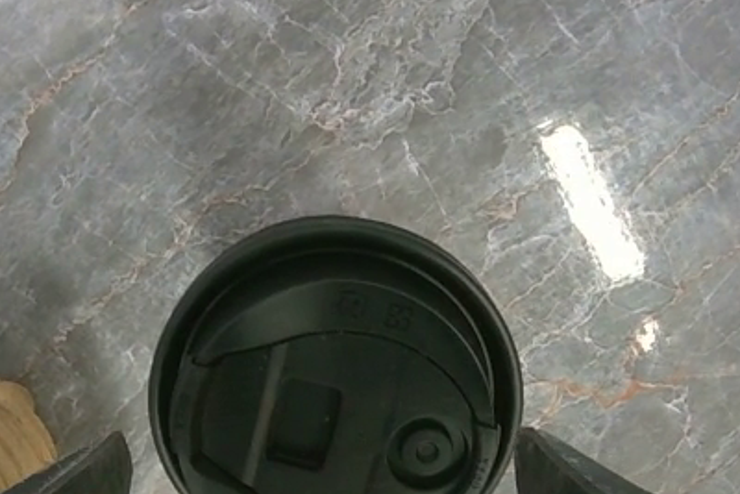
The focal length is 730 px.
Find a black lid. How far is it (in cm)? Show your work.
Pixel: (333, 393)
Opposite edges: (150, 393), (518, 393)
Size in pixels = 518 - 150 = 368 px
True size ≈ 8.6 cm
Distance from the camera = focal length · true size / size in pixels = 730 · 8.6 / 368 = 17.1 cm
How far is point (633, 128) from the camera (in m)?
0.24
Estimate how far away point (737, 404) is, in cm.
27.2
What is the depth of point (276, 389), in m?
0.16
